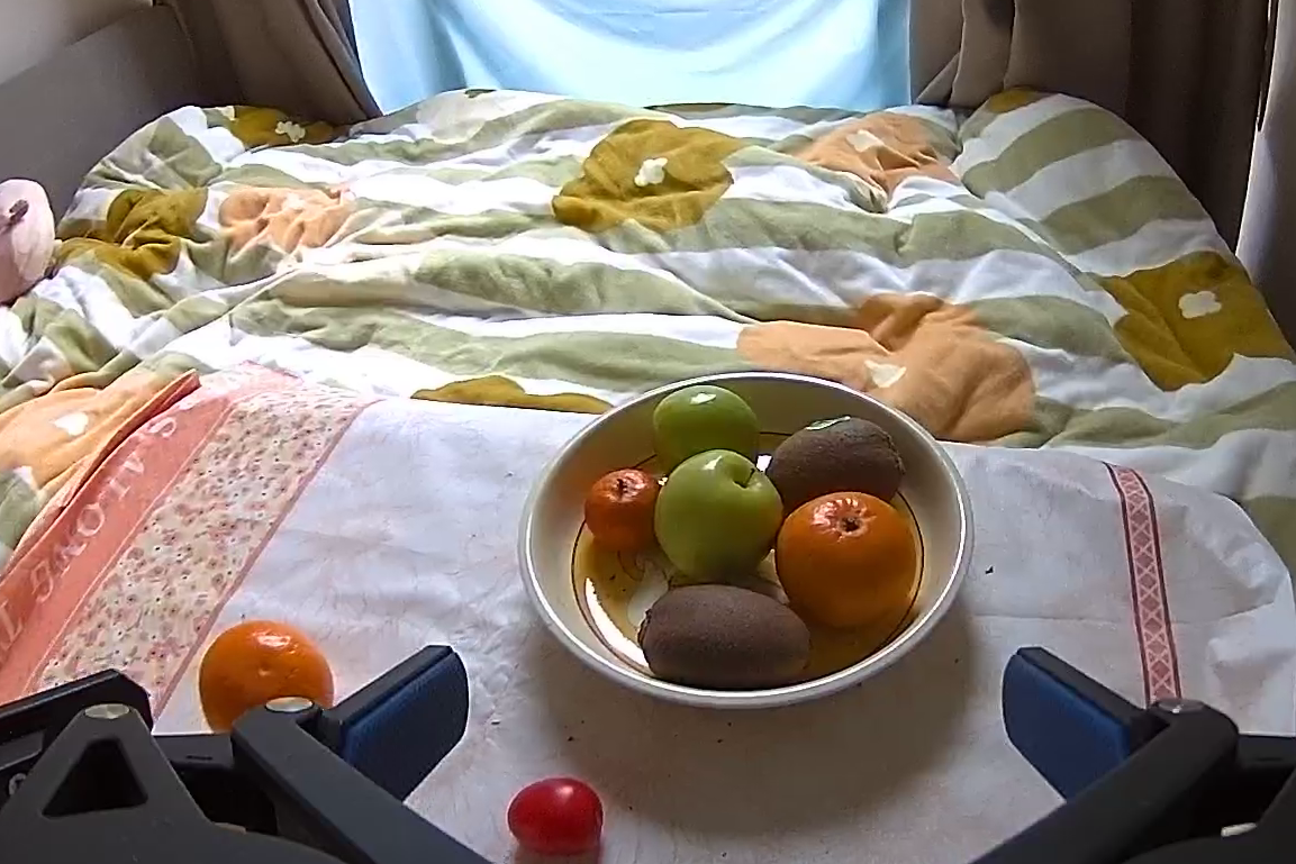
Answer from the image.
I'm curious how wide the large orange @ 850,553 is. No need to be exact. 59 millimetres
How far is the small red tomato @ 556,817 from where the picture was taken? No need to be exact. 278 millimetres
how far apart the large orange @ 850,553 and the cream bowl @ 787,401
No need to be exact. 131 millimetres
